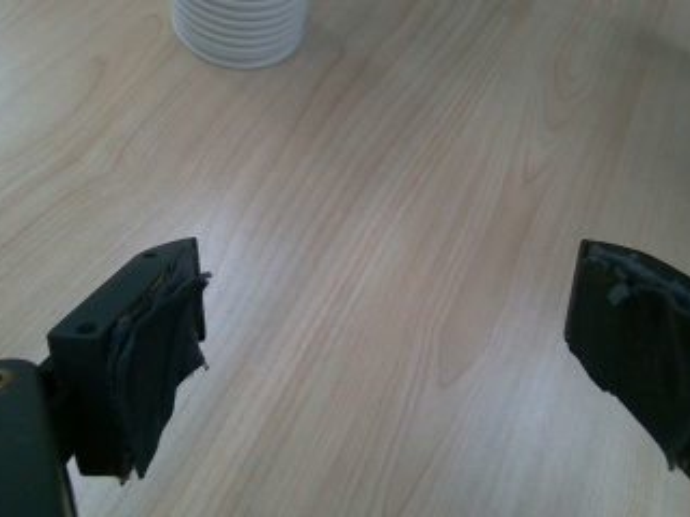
How far is the spot at pixel (307, 429) from me, looking through this camera?
A) 0.087 m
B) 0.184 m
C) 0.019 m
D) 0.041 m
B

I'd like to know how much farther the spot at pixel (434, 57) is than the spot at pixel (570, 358) from where the camera is.
A) 0.063 m
B) 0.034 m
A

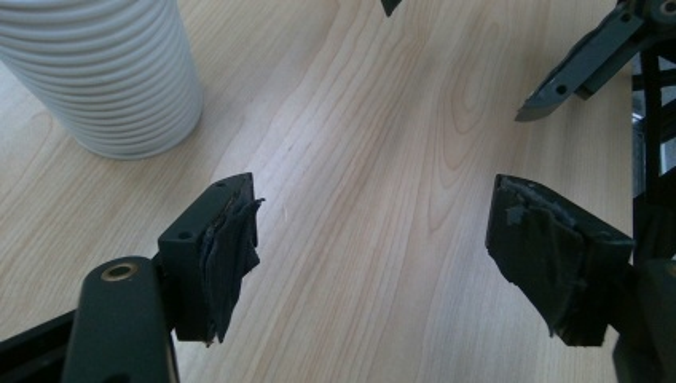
How far is the spot at pixel (204, 35) from me, looking through this camera?
A) 0.109 m
B) 0.229 m
C) 0.052 m
D) 0.025 m
B

